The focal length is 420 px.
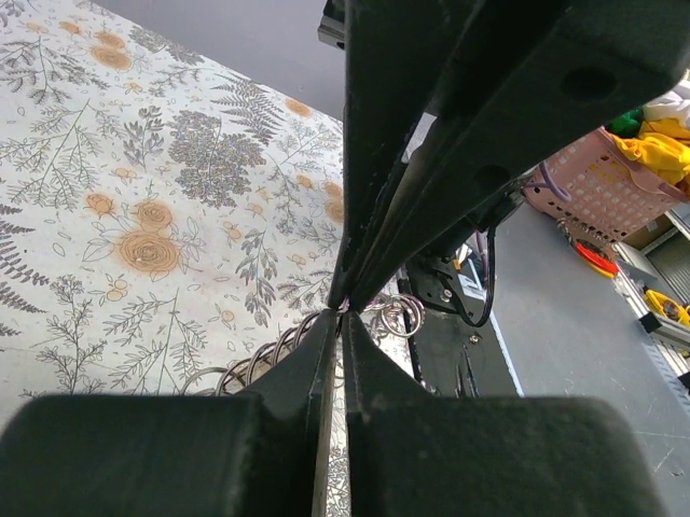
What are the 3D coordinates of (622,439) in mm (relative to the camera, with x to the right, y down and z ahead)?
(21, 14, 32)

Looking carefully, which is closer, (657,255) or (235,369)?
(235,369)

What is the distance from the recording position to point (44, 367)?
230mm

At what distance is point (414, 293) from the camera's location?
441 mm

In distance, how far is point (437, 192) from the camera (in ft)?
0.341

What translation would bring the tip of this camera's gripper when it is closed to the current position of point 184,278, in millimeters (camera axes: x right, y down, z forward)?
(-119, -8, 166)

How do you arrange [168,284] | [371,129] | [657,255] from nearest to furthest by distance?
1. [371,129]
2. [168,284]
3. [657,255]

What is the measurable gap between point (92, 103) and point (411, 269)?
355mm

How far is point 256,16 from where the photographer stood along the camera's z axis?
0.586 metres

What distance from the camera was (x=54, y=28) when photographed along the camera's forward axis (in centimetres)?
43.8

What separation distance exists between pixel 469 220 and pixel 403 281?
96 millimetres

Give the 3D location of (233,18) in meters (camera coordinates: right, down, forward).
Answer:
(-0.161, -0.346, 0.585)

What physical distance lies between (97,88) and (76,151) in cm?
10.5

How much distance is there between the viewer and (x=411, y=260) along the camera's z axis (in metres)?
0.473

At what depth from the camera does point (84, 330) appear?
254 mm

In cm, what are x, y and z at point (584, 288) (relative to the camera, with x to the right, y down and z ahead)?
(38.8, 4.0, 68.0)

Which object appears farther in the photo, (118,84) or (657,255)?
(657,255)

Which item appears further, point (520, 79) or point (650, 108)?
point (650, 108)

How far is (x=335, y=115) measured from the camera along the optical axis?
71.4 centimetres

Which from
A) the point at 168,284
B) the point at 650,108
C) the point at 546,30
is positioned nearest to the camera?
the point at 546,30

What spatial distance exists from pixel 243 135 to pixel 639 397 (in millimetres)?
593

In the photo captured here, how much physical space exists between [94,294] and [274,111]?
1.214 ft

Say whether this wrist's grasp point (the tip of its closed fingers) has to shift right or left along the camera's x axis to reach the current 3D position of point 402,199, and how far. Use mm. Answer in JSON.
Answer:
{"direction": "right", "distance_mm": 19}

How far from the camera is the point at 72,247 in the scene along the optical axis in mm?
285

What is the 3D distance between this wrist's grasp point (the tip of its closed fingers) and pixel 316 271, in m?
0.245

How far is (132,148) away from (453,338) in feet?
1.165

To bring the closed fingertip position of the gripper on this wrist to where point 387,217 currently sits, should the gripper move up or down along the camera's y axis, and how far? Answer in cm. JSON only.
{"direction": "up", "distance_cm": 3.2}
